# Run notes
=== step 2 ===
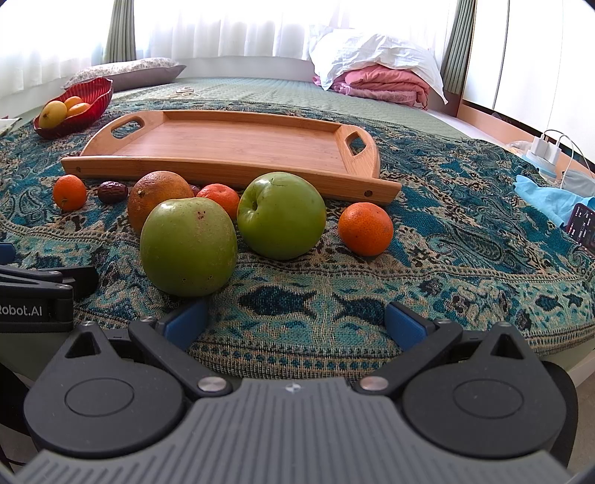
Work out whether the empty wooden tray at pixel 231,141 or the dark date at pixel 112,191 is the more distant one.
The empty wooden tray sits farther back.
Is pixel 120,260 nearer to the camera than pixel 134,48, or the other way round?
Pixel 120,260 is the nearer one.
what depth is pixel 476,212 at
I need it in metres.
About 0.287 metres from the camera.
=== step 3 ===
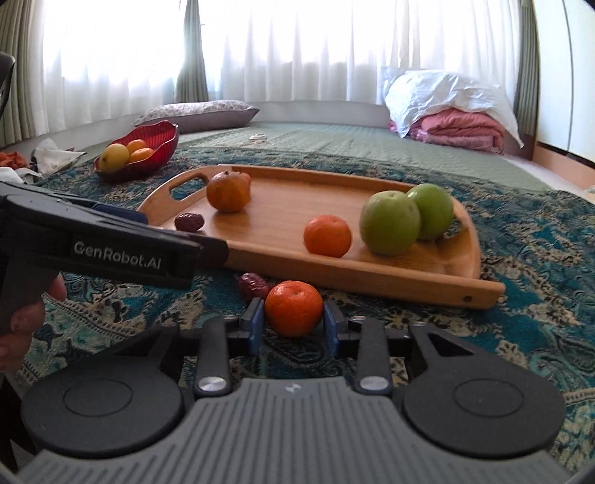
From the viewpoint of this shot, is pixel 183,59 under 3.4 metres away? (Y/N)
Y
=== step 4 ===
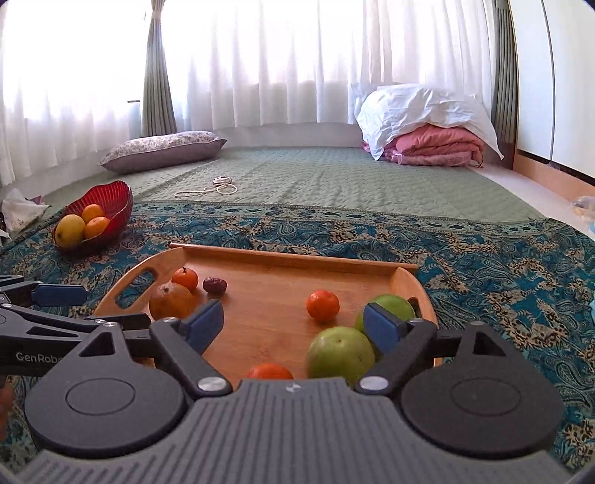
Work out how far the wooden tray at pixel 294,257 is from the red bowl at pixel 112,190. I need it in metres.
About 0.490 metres.
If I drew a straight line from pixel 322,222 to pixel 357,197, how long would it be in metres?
About 0.210 metres.
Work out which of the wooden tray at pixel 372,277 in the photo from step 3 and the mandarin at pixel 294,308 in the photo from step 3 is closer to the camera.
The mandarin is closer to the camera.
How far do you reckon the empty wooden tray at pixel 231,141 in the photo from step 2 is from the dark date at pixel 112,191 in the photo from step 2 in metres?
Roughly 0.189 metres.
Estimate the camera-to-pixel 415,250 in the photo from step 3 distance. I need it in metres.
It's roughly 0.254 metres from the lens.
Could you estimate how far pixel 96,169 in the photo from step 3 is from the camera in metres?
Pixel 96,169 in the photo from step 3 sits about 0.491 metres away.
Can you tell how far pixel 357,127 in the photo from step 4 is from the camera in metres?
I'd say 1.539 metres.
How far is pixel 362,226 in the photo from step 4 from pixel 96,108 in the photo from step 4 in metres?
It comes to 1.534 metres.
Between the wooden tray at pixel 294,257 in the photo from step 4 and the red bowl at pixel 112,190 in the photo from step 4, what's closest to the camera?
It's the wooden tray.
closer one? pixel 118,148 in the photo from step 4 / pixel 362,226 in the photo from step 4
Pixel 362,226 in the photo from step 4 is closer to the camera.
